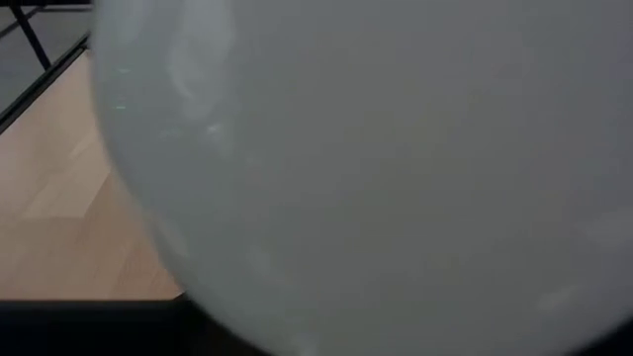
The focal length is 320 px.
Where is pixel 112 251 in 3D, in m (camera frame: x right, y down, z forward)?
(-0.128, 0.044, 0.197)

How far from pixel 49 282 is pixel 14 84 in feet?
6.93

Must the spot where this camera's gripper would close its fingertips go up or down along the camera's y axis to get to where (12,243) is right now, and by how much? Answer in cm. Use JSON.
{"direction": "down", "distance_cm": 2.2}

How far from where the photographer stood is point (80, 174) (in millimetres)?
241

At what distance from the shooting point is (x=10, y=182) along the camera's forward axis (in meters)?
0.24

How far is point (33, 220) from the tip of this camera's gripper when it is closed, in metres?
0.23

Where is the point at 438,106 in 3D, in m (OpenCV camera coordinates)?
(0.021, -0.013, 0.056)

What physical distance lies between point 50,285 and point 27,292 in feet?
0.04

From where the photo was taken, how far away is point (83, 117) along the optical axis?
287 mm

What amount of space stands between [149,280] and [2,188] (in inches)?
6.07

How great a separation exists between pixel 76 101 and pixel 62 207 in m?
0.13

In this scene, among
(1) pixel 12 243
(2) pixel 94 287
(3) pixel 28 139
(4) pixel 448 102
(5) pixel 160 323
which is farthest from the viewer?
(3) pixel 28 139

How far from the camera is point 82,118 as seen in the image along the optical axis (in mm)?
287

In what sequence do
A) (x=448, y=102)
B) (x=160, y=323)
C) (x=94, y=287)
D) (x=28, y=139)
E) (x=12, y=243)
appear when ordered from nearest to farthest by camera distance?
1. (x=160, y=323)
2. (x=448, y=102)
3. (x=94, y=287)
4. (x=12, y=243)
5. (x=28, y=139)

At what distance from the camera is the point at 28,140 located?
27.0 centimetres

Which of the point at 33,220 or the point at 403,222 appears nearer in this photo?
the point at 403,222

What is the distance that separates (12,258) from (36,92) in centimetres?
20.0

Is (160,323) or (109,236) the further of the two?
(109,236)

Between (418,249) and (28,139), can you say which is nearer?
(418,249)

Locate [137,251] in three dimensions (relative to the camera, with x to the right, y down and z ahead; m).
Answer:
(-0.112, 0.044, 0.197)

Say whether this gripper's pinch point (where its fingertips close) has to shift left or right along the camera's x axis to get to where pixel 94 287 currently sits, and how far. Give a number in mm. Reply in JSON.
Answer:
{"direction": "left", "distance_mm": 140}

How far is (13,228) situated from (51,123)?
0.12 metres

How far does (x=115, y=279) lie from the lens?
0.609ft

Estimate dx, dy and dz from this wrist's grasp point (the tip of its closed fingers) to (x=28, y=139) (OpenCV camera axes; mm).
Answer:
(-257, -52, 160)

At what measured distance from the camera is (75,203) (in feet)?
0.73

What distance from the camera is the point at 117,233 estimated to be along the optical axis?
0.21 metres

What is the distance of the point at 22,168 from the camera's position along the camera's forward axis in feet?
0.81
